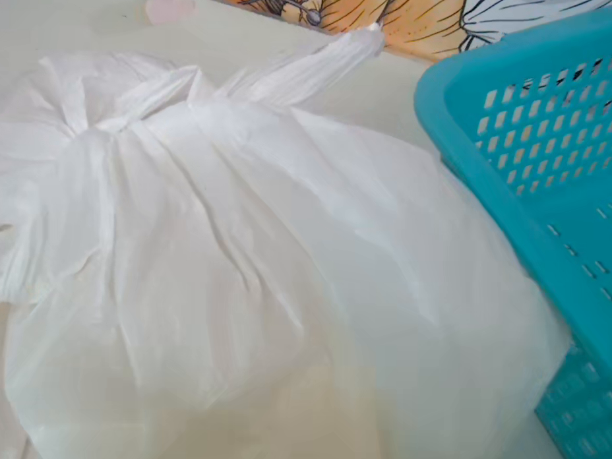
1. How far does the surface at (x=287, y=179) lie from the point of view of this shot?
145 millimetres
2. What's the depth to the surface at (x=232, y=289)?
141 millimetres
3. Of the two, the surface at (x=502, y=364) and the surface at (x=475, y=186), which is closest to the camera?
The surface at (x=502, y=364)
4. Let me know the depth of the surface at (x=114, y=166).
147 millimetres
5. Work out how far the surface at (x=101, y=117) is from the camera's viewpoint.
163 millimetres
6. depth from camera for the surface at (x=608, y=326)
158 millimetres
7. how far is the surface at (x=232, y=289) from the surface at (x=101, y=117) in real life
84 millimetres
